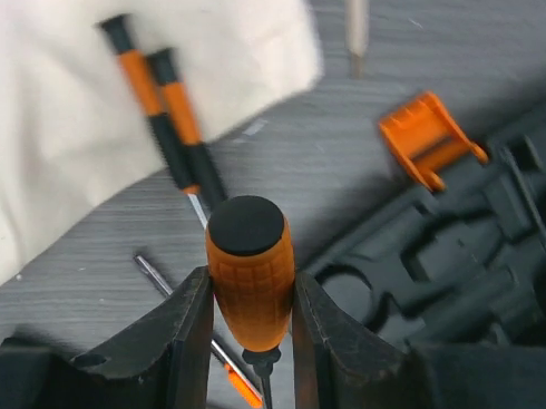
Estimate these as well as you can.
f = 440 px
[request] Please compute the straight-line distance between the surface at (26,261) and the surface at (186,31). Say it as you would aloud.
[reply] fifteen centimetres
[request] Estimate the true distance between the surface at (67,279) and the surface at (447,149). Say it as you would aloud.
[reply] twenty-three centimetres
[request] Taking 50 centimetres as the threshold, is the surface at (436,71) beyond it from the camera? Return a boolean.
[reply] false
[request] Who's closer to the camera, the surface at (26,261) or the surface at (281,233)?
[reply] the surface at (281,233)
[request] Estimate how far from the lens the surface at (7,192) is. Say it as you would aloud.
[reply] twenty-one centimetres
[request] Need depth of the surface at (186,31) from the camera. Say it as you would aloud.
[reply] twenty-two centimetres
